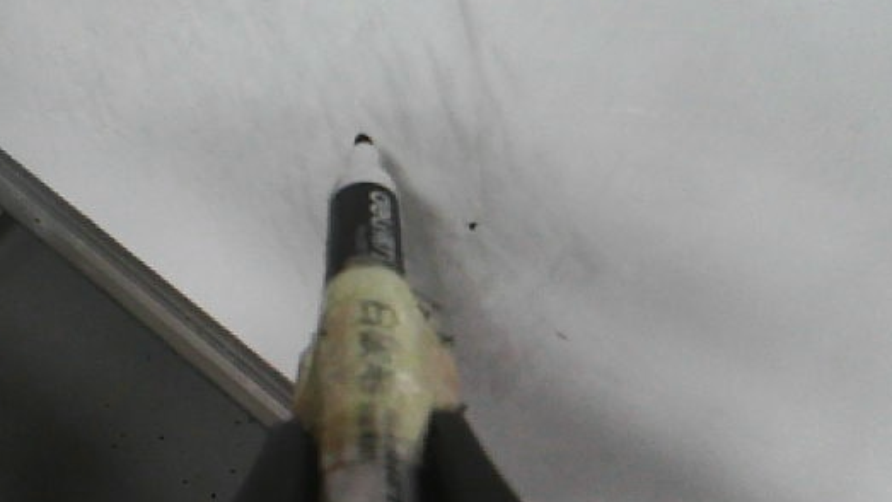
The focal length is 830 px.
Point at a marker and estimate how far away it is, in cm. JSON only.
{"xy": [376, 374], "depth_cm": 11.7}
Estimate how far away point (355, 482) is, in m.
0.10
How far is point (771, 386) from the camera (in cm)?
16.9
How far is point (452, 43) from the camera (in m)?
0.18
